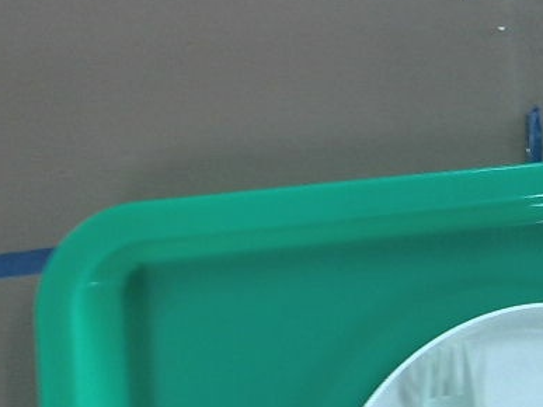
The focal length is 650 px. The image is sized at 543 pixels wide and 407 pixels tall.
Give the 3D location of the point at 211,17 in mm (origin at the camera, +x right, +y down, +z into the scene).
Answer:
(-25, -77, 269)

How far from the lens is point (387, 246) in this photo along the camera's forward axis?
26.6 cm

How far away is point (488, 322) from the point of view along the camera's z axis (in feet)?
0.845

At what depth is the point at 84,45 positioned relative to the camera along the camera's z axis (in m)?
0.266

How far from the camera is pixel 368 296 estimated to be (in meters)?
0.266

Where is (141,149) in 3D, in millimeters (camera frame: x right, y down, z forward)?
(-53, -22, 265)

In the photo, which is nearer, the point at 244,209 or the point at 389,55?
the point at 244,209

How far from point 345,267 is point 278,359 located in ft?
0.150

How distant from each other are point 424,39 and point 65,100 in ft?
0.495

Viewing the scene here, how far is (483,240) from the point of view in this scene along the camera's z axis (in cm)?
27.0

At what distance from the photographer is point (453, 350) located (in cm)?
25.8

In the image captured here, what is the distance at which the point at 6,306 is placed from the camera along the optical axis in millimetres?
261

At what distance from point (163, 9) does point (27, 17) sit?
54 mm

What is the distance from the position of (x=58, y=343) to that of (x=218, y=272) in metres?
0.064

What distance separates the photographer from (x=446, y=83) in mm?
273

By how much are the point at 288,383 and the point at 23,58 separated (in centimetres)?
16.8

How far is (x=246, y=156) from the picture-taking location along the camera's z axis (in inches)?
10.51

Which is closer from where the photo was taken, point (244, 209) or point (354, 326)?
point (244, 209)

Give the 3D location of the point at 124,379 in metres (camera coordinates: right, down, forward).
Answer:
(-0.057, 0.068, 0.256)
